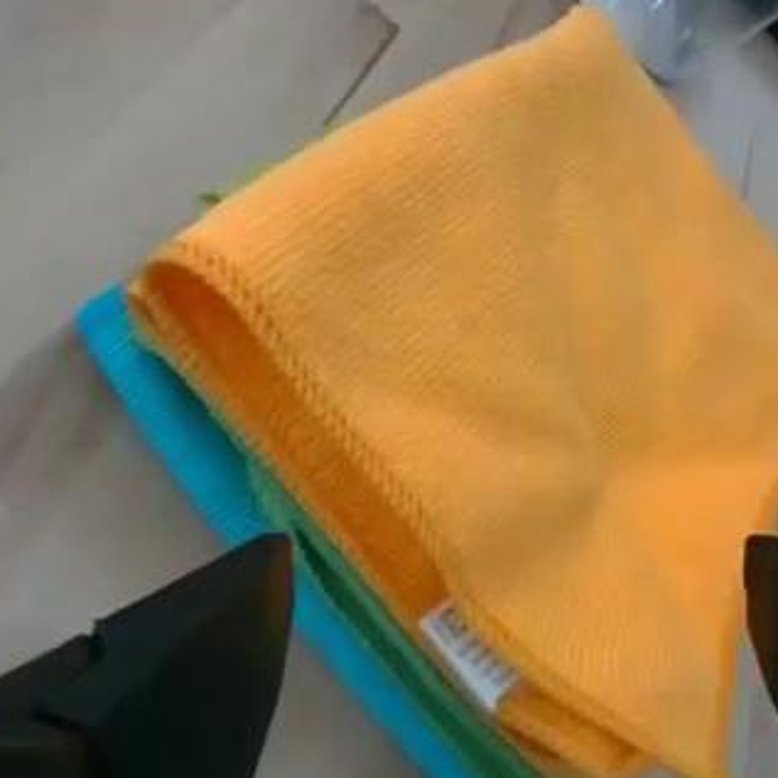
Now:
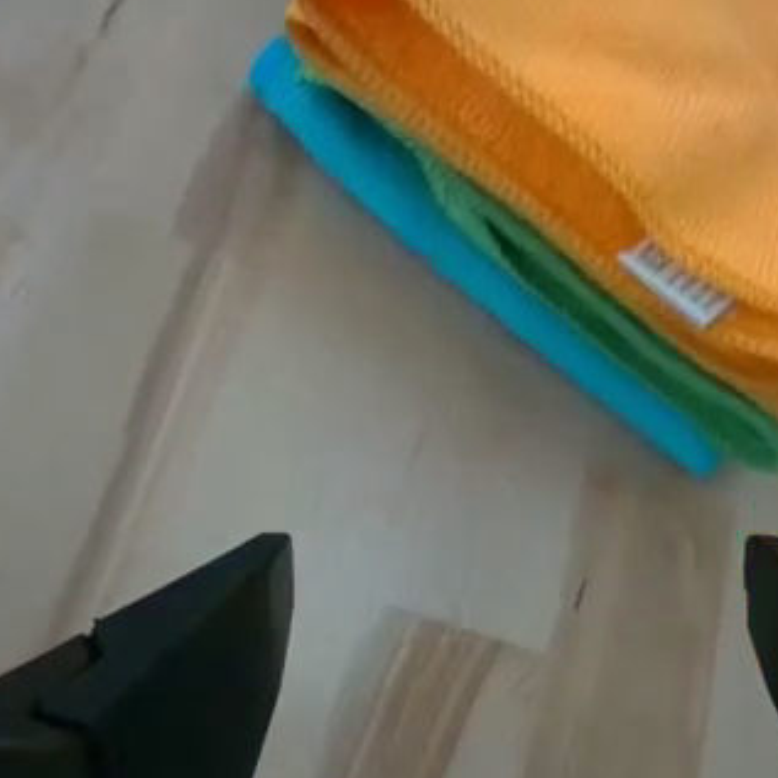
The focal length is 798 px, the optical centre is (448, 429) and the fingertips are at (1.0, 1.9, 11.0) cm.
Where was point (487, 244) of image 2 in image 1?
[293, 545]
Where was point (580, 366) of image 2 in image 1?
[363, 685]
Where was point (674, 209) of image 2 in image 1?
[482, 580]
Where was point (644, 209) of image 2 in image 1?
[453, 576]
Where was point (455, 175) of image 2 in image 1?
[275, 483]
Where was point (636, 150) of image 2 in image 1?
[456, 518]
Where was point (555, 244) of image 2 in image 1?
[363, 580]
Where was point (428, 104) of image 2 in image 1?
[259, 415]
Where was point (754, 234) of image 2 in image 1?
[551, 610]
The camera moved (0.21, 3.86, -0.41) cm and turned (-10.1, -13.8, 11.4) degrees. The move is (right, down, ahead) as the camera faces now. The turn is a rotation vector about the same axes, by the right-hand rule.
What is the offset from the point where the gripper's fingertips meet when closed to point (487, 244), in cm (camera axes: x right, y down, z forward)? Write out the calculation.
Match in image 1: (293, 545)
Lens distortion: small
Without the rotation = (293, 545) rotated by (10.1, 13.8, -11.4) degrees = (498, 412)
Disparity in y = 412 - 244 = 168 px
Pixels from centre = 412 - 429 = -17 px
Depth = (focal length × move down - pixels from centre × move ahead) / disparity = (798 × 3.86 - (-17) × (-0.41)) / 168 = (3080.28 - 6.97) / 168 = 3073.31 / 168 = 18.3 cm
Right of the camera = (x - centre x) × depth / focal length = (487 - 448) × 18.3 / 798 = 0.9 cm
Down from the camera = (y - centre y) × depth / focal length = (244 - 429) × 18.3 / 798 = -4.2 cm
From the fingertips = (right, down, depth) - fingertips = (0.9, -4.2, 18.3) - (1.0, 1.9, 11.0) = (-0.1, -6.1, 7.3) cm
Would closing now pinch that exact spot? no
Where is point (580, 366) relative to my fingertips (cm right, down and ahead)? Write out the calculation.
Match in image 1: (363, 685)
Lens distortion: small
Without the rotation = (363, 685) rotated by (10.1, 13.8, -11.4) degrees = (592, 531)
Disparity in y = 531 - 366 = 165 px
Pixels from centre = 531 - 429 = 102 px
Depth = (focal length × move down - pixels from centre × move ahead) / disparity = (798 × 3.86 - 102 × (-0.41)) / 165 = (3080.28 - (-41.82)) / 165 = 3122.1 / 165 = 18.9 cm
Right of the camera = (x - centre x) × depth / focal length = (580 - 448) × 18.9 / 798 = 3.1 cm
Down from the camera = (y - centre y) × depth / focal length = (366 - 429) × 18.9 / 798 = -1.5 cm
From the fingertips = (right, down, depth) - fingertips = (3.1, -1.5, 18.9) - (1.0, 1.9, 11.0) = (2.1, -3.4, 7.9) cm
Would closing now pinch that exact spot? no
